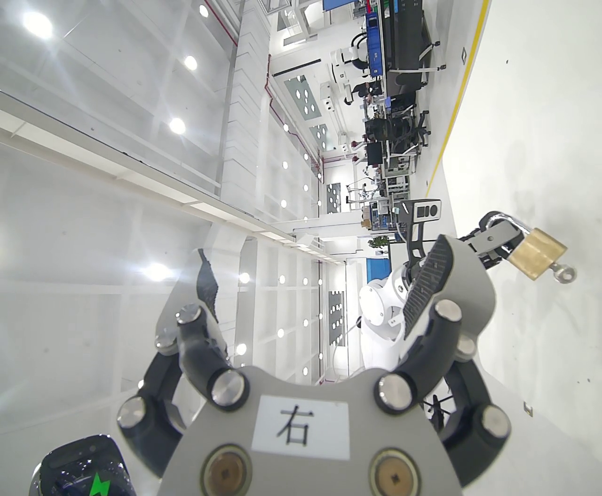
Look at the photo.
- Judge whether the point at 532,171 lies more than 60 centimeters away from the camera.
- Nope.
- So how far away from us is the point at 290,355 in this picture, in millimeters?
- 5344 millimeters.
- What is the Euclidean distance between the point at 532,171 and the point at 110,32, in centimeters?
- 465.8 centimeters.
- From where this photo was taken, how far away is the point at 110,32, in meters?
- 2.642 meters.
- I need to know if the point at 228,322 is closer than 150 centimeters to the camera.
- Nope.
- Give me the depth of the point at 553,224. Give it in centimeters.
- 25.1 centimeters.
